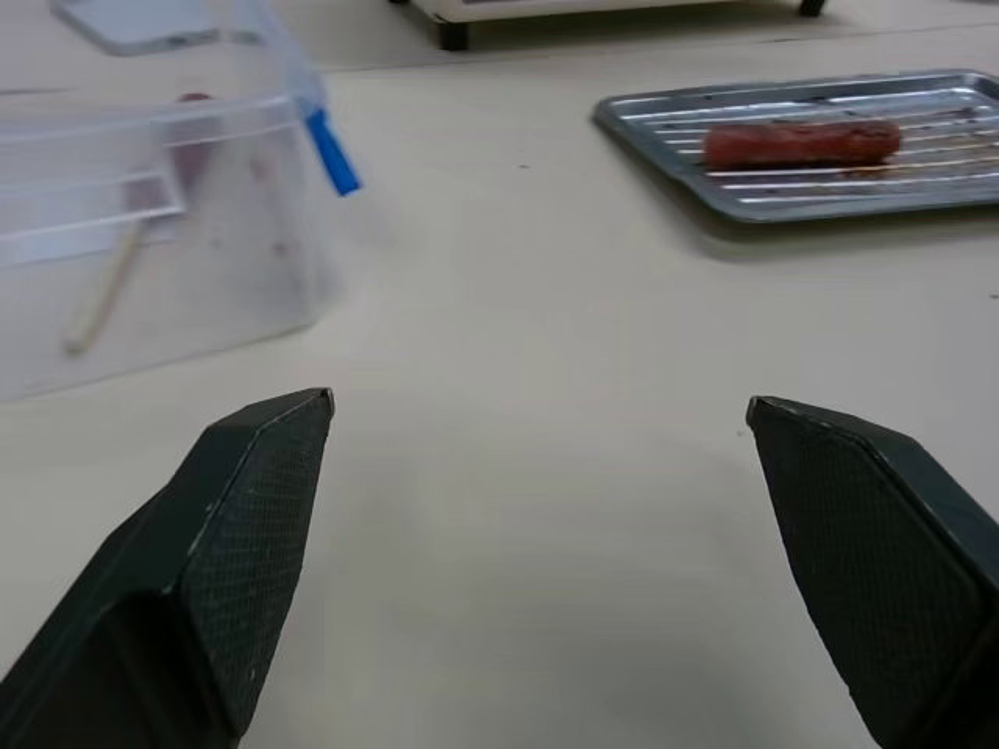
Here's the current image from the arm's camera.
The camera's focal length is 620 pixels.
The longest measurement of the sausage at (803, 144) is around 82 mm.
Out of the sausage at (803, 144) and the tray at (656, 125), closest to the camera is the sausage.
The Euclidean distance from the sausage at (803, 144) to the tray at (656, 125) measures 70 mm.
